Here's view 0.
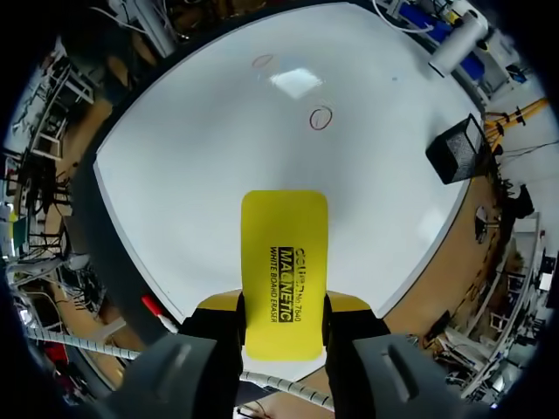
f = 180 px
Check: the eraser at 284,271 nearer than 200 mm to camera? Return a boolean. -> true
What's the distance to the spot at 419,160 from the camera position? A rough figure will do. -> 227 mm
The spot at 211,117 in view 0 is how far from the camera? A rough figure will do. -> 229 mm
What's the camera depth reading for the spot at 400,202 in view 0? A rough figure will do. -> 223 mm
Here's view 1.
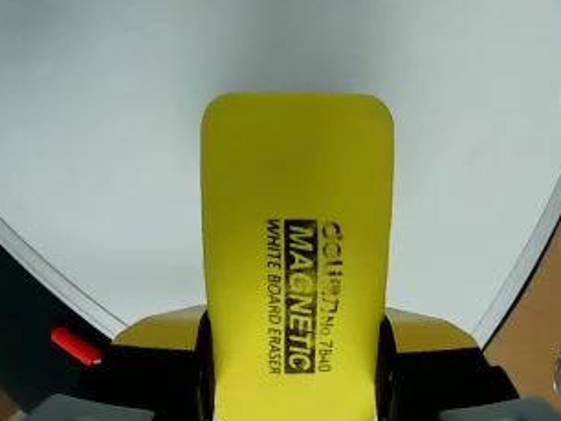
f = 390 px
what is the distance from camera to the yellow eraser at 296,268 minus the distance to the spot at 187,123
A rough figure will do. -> -137 mm
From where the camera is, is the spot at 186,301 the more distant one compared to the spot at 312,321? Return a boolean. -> true
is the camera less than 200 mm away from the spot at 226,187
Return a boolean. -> true
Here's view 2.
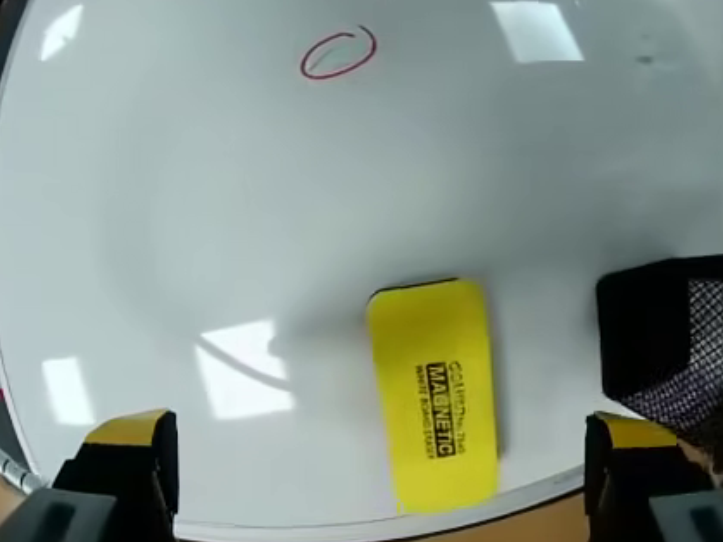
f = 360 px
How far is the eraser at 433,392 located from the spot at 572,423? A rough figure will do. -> 96 mm
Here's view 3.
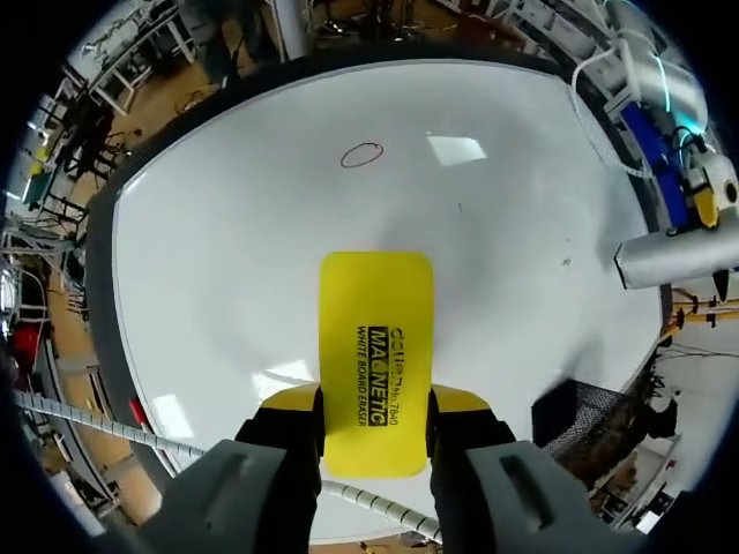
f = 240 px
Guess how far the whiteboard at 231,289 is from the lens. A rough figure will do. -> 201 mm
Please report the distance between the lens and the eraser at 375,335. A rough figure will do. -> 96 mm
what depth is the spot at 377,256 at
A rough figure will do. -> 102 mm
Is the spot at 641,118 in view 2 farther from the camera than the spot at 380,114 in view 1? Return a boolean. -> true
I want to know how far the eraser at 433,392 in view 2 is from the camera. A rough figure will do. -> 145 mm
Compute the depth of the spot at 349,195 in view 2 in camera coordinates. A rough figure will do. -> 174 mm
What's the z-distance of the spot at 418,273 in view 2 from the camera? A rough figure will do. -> 171 mm
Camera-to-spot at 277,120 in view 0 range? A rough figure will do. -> 228 mm
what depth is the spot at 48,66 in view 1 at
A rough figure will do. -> 223 mm
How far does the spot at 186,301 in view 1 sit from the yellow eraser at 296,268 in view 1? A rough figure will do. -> 170 mm
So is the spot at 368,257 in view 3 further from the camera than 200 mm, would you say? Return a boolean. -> false
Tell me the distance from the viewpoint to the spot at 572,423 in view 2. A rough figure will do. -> 166 mm
